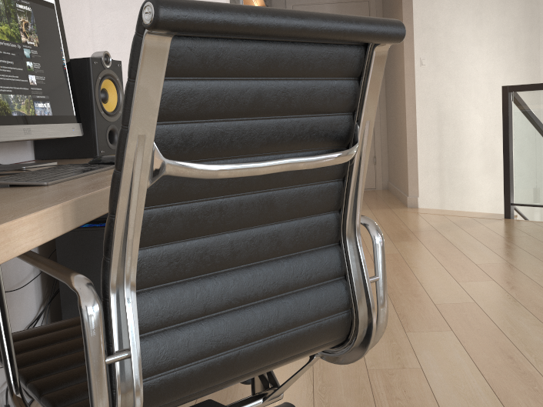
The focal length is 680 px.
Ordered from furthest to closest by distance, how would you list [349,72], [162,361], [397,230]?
1. [397,230]
2. [349,72]
3. [162,361]

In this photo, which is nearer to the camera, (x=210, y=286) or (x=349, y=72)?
(x=210, y=286)

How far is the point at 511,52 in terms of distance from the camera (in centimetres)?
691

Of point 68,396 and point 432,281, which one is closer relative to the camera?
point 68,396

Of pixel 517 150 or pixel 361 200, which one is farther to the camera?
pixel 517 150

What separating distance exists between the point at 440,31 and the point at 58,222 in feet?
18.7

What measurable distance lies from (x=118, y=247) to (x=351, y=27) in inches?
17.6

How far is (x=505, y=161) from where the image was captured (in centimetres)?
511

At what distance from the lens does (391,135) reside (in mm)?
7136

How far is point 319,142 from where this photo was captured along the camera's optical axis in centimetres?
108

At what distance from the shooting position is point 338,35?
96 cm

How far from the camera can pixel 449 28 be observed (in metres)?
6.16

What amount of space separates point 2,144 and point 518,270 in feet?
8.54

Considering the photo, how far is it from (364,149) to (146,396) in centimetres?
52

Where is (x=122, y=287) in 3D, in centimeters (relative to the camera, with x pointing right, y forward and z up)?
(-19, 88, -11)

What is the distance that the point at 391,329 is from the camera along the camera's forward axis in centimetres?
269

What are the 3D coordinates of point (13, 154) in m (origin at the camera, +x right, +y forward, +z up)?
(-0.81, 2.15, 0.16)

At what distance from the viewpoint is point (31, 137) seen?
1869mm

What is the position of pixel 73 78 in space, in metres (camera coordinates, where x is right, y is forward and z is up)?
(-0.65, 2.23, 0.41)

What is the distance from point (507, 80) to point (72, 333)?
6434 millimetres

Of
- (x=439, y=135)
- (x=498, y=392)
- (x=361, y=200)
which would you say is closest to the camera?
(x=361, y=200)

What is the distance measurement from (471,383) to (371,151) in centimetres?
556

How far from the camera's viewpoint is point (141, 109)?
821 millimetres
